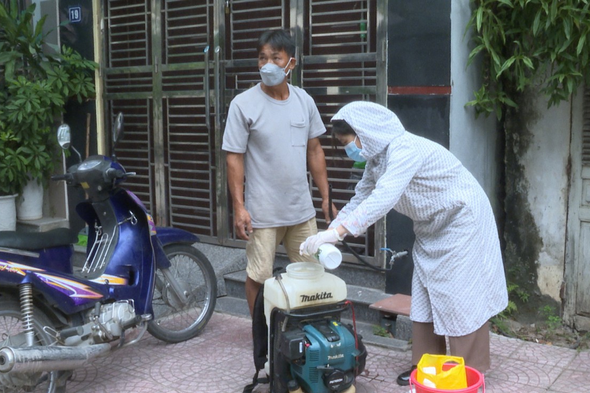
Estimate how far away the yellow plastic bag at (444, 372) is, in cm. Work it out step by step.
Edges: (416, 372), (465, 372)
True size ≈ 23.8 cm
Size in pixels = 465 − 416 = 49 px
Focal length ≈ 730 px
Depth = focal length × true size ÷ size in pixels = 730 × 23.8 ÷ 49 = 354.6 cm
